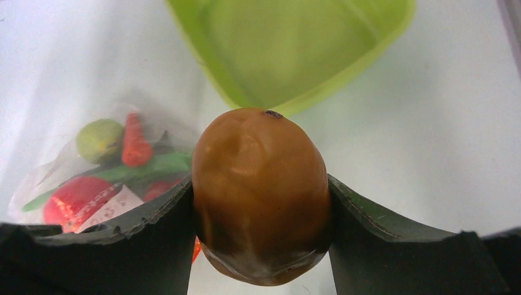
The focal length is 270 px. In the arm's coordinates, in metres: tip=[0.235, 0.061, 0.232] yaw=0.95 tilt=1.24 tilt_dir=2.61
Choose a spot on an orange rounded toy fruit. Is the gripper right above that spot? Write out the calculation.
Orange rounded toy fruit: pixel (263, 201)
Where the gripper would land: (261, 179)
Error right in the picture: about 0.014 m
Error up in the picture: about -0.020 m
Picture right, in the arm's axes = (cos(yaw), sin(yaw)) = (cos(0.95), sin(0.95)) = (0.582, 0.813)
Picture up, in the arm's axes = (-sin(yaw), cos(yaw)) = (-0.813, 0.582)
Move = error right * picture right + error up * picture up = 0.014 * (0.582, 0.813) + (-0.020) * (-0.813, 0.582) = (0.024, 0.000) m
New position = tip + move = (0.235, 0.061) + (0.024, 0.000) = (0.259, 0.061) m
Length of the move = sqrt(0.024^2 + 0.000^2) = 0.024 m
Lined up (within 0.02 m)? 0.024 >= 0.02, so no
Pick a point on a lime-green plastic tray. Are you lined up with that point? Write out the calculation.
Lime-green plastic tray: pixel (281, 50)
Where the gripper would land: (261, 179)
Error right in the picture: about -0.022 m (measured parallel to the ground, though from here the point appears right of the landing spot)
Error up in the picture: about 0.261 m
Picture right, in the arm's axes = (cos(yaw), sin(yaw)) = (cos(0.95), sin(0.95)) = (0.582, 0.813)
Picture up, in the arm's axes = (-sin(yaw), cos(yaw)) = (-0.813, 0.582)
Move = error right * picture right + error up * picture up = -0.022 * (0.582, 0.813) + 0.261 * (-0.813, 0.582) = (-0.225, 0.134) m
New position = tip + move = (0.235, 0.061) + (-0.225, 0.134) = (0.010, 0.195) m
Length of the move = sqrt((-0.225)^2 + 0.134^2) = 0.262 m
Lined up (within 0.02 m)? 0.262 >= 0.02, so no
